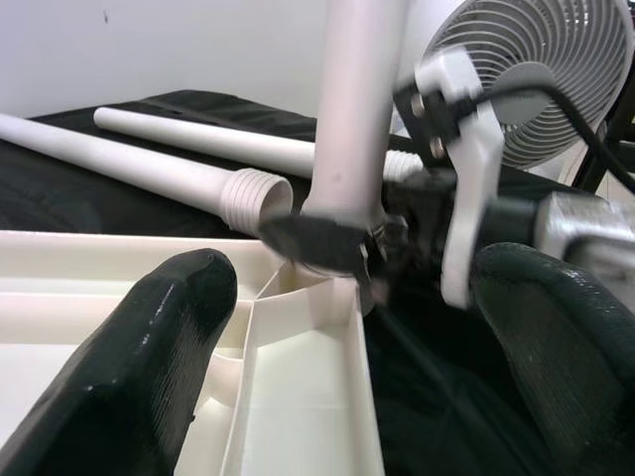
What depth would a depth sensor at the camera report for the spot at pixel (299, 401) (centimetres)?
Answer:
17.4 centimetres
What depth would a depth sensor at the camera report for the spot at pixel (98, 144) (centimetres)?
Answer:
35.4 centimetres
How far back from the lens is the spot at pixel (334, 66) (centimetres)?
Answer:
18.3 centimetres
What's the additional depth of the spot at pixel (537, 38) compared with the spot at pixel (226, 272) (centimetres)?
Answer:
35.0 centimetres
What distance is the spot at pixel (529, 289) from the camera at (centimetres)?
Answer:
8.0 centimetres
Tell me the distance from the viewpoint to the spot at pixel (89, 361). Use centimetres.
Answer:
5.7 centimetres
